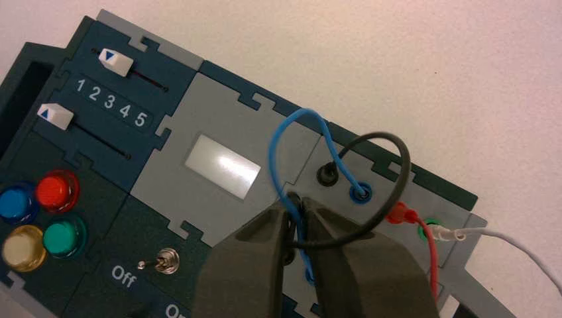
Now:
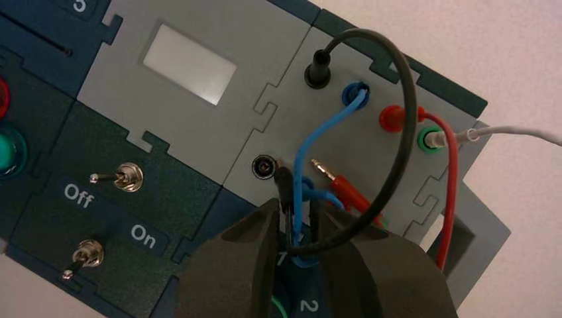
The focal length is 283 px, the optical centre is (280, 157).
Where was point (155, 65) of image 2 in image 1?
[194, 166]
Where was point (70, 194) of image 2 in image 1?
[117, 274]
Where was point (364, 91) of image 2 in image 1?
[367, 189]
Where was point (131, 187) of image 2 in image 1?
[169, 270]
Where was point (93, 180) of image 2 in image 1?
[140, 267]
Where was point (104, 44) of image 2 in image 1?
[155, 150]
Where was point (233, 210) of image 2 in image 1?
hidden
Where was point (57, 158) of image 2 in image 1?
[109, 243]
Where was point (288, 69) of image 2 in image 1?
[303, 170]
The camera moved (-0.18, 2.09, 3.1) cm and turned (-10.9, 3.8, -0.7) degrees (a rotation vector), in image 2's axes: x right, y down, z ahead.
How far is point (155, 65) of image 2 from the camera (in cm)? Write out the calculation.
Match in image 1: (194, 166)
Lens distortion: small
With the camera's turn undone = (194, 166) rotated by (10.9, -3.8, 0.7) degrees = (172, 110)
Disparity in y = 110 − 65 = 45 px
Pixels from centre = 110 − 157 = -47 px
Depth = (focal length × move down − pixels from centre × move ahead) ÷ disparity = (283 × 2.09 − (-47) × 3.1) ÷ 45 = (591.47 − (-145.7)) ÷ 45 = 737.17 ÷ 45 = 16.4 cm
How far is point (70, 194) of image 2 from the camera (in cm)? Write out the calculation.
Match in image 1: (117, 274)
Lens distortion: small
With the camera's turn undone = (117, 274) rotated by (10.9, -3.8, 0.7) degrees = (100, 216)
Disparity in x = 100 − 70 = 30 px
Pixels from centre = 100 − 280 = -180 px
Depth = (focal length × move right − pixels from centre × move ahead) ÷ disparity = (283 × (-0.18) − (-180) × 3.1) ÷ 30 = (-50.94 − (-558)) ÷ 30 = 507.06 ÷ 30 = 16.9 cm
